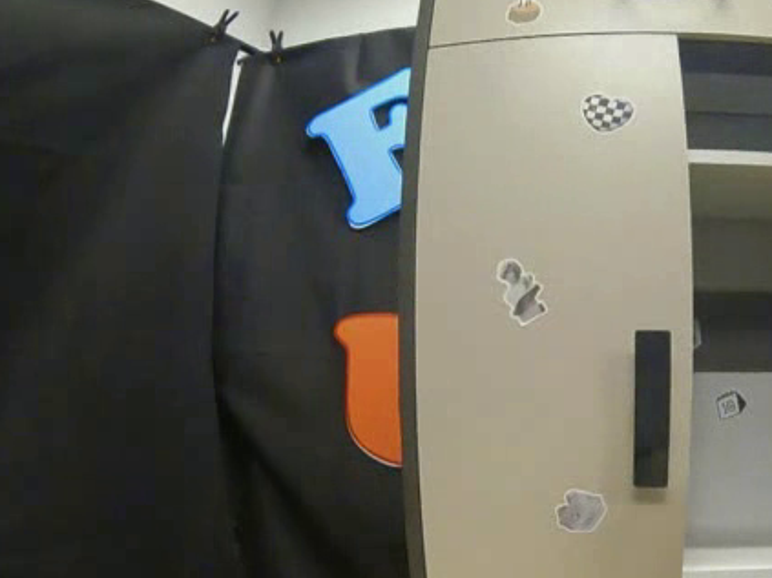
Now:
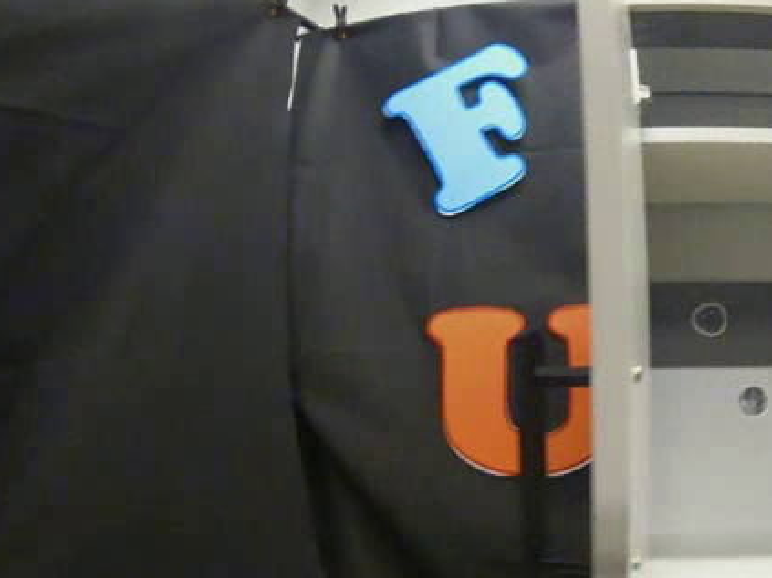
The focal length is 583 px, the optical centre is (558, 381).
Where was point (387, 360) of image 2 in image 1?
[300, 360]
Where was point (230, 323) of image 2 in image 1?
[163, 325]
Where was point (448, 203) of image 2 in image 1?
[357, 217]
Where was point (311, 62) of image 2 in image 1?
[248, 85]
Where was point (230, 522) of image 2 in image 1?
[158, 500]
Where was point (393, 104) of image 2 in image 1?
[315, 126]
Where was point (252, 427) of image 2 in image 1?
[180, 417]
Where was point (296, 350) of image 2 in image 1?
[223, 350]
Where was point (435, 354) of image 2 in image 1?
[341, 355]
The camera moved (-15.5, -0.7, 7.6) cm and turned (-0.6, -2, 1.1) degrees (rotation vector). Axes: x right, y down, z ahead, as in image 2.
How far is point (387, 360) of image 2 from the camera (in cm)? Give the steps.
Match in image 1: (300, 360)
Lens distortion: too large to triangulate
Estimated depth ≈ 90.6 cm
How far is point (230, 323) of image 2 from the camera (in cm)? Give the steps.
Match in image 1: (163, 325)
Lens distortion: too large to triangulate
Estimated depth ≈ 77.7 cm
